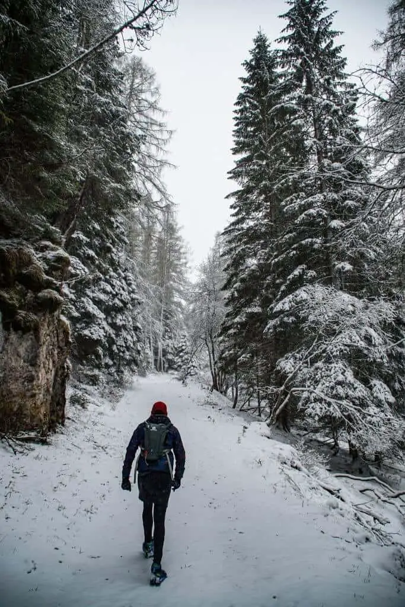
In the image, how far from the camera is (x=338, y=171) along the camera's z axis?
632cm

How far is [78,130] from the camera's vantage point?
28.6 ft

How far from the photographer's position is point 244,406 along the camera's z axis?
2391cm

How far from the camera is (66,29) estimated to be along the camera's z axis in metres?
5.86

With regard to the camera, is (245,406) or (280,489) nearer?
(280,489)

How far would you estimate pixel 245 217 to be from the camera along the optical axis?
14820 millimetres

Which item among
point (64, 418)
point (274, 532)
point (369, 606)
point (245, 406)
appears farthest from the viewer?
point (245, 406)

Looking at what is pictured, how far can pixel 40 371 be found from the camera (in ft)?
21.7

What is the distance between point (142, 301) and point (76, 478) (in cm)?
1235

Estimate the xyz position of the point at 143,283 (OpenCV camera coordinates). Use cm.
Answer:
(-376, -130, 1769)

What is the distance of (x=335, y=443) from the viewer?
10992 millimetres

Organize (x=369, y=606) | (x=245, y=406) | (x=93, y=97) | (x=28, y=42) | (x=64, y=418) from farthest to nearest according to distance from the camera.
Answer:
1. (x=245, y=406)
2. (x=93, y=97)
3. (x=64, y=418)
4. (x=28, y=42)
5. (x=369, y=606)

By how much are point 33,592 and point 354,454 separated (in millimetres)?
10665

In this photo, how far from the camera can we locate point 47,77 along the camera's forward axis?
12.4ft

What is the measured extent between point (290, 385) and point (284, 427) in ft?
8.71

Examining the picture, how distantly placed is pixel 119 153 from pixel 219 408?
13.3m

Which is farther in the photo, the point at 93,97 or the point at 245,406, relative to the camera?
the point at 245,406

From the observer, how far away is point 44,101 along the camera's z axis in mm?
5648

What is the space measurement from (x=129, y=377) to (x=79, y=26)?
1550 cm

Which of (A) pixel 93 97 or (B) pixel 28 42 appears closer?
(B) pixel 28 42

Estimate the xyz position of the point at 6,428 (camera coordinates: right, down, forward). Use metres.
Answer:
(-4.01, 2.56, 5.70)

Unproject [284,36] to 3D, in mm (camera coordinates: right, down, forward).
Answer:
(3595, -11735, 12266)

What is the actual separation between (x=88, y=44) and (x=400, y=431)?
52.0 ft
